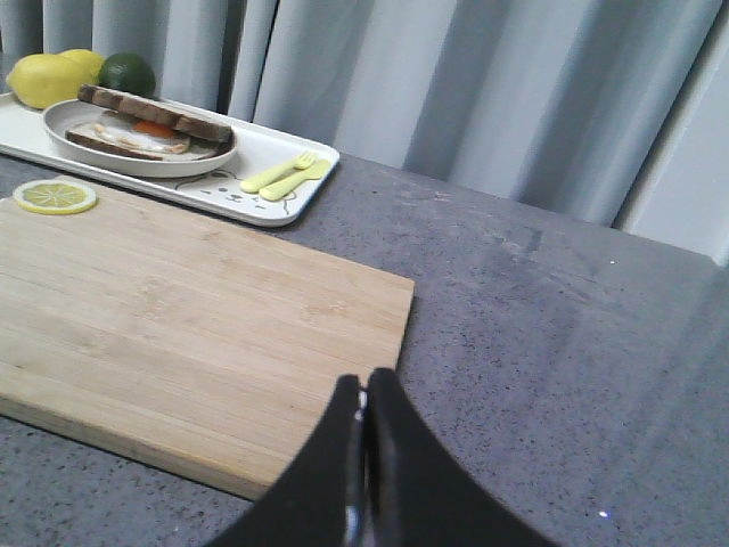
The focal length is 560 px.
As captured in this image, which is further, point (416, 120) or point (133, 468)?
point (416, 120)

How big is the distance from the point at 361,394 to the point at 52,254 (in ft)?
1.178

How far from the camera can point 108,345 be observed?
1.068ft

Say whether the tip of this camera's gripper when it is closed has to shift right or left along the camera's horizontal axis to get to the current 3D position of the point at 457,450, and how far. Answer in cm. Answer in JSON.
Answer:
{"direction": "right", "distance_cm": 5.5}

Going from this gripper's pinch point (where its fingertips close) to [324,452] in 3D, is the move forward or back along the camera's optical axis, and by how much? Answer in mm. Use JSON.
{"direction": "back", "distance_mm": 35}

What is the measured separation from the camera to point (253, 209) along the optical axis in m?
0.559

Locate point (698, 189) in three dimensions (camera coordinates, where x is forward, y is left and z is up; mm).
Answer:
(725, -433, 91)

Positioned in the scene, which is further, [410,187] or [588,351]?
[410,187]

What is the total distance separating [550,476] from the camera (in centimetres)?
33.8

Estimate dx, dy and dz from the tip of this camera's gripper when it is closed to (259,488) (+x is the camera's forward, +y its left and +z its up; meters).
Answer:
(0.155, 0.052, -0.078)

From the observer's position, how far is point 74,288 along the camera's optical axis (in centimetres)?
36.3

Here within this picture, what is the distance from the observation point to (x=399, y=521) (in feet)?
0.211

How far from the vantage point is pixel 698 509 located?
0.341m

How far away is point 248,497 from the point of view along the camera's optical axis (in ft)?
0.906

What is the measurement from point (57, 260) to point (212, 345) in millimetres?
133

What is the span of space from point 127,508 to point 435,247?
15.64 inches

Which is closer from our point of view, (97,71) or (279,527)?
(279,527)

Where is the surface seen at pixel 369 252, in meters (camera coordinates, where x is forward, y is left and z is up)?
(0.543, -0.008, 0.008)

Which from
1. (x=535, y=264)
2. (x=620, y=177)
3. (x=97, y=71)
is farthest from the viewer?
(x=620, y=177)

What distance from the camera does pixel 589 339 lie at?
494 mm

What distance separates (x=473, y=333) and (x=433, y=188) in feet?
1.101

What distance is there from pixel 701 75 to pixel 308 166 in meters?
0.489

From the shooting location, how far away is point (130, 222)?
17.77 inches

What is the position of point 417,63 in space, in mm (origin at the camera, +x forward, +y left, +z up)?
(738, -74, 259)

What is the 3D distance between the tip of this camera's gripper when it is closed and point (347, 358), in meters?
0.250

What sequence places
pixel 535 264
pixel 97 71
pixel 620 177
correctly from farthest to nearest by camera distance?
pixel 620 177 > pixel 97 71 > pixel 535 264

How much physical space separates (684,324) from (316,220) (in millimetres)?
383
